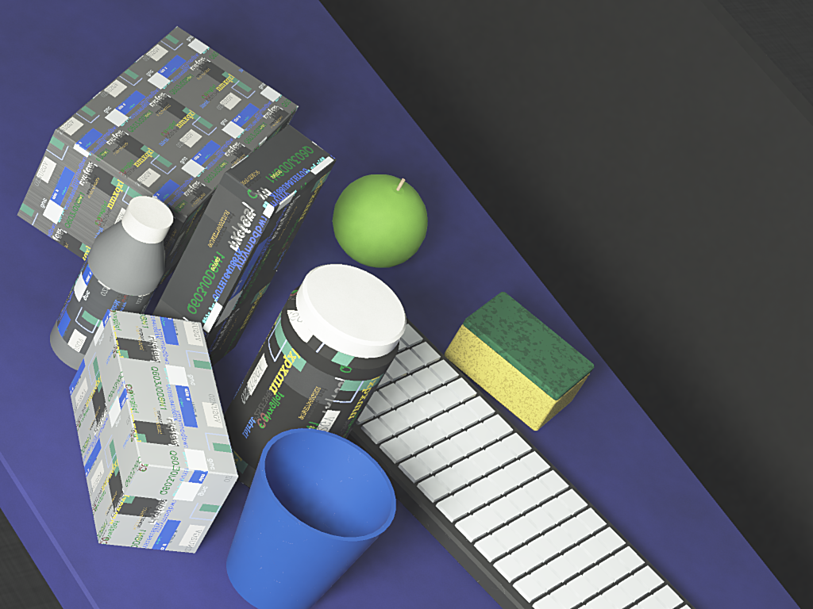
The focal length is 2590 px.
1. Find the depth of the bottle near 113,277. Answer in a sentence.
By my estimate, the bottle near 113,277 is 166cm from the camera.
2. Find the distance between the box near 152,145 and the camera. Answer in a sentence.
The scene depth at the box near 152,145 is 177cm.
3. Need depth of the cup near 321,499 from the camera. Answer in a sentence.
The distance between the camera and the cup near 321,499 comes out to 165cm.
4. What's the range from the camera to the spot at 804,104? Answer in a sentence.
Along the camera's viewing axis, the spot at 804,104 is 211cm out.
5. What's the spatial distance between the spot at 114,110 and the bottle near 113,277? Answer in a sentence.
The real-world distance between the spot at 114,110 and the bottle near 113,277 is approximately 17cm.
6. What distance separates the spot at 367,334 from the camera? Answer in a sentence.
The distance from the camera to the spot at 367,334 is 161cm.
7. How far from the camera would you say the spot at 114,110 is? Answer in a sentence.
In this image, the depth of the spot at 114,110 is roughly 178cm.
